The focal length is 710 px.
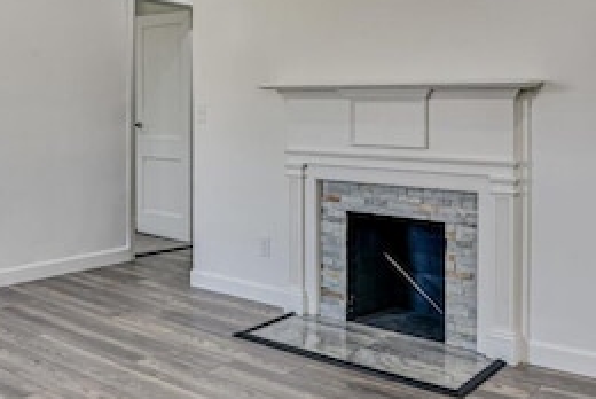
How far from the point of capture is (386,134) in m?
3.90

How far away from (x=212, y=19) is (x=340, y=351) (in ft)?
7.85

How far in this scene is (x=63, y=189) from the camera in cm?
536

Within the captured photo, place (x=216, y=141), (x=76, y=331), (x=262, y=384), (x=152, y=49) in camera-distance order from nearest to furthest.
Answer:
(x=262, y=384), (x=76, y=331), (x=216, y=141), (x=152, y=49)

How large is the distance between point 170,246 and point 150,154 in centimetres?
95

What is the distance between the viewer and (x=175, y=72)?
643cm

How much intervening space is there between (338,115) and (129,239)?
2.49 meters

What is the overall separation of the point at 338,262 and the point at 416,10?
1.53 m

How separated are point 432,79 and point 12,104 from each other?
9.84ft

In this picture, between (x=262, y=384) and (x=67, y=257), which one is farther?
(x=67, y=257)

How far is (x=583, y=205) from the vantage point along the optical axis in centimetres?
337

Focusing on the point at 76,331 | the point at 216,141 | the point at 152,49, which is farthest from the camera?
the point at 152,49

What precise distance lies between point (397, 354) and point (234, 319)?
1.06 meters

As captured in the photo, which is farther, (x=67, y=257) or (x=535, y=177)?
(x=67, y=257)

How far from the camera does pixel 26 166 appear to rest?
5.12 m

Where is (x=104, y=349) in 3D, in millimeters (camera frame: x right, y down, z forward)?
(-998, 753, 3805)

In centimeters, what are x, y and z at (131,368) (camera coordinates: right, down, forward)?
(-80, 79, 355)

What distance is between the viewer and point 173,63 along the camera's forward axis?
6446 mm

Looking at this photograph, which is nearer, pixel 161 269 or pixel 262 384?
pixel 262 384

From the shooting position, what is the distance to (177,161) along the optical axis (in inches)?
256

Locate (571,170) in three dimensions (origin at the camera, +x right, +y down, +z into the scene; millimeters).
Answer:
(1304, -148, 3381)

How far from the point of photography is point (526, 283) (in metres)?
3.58

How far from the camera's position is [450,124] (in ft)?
12.0
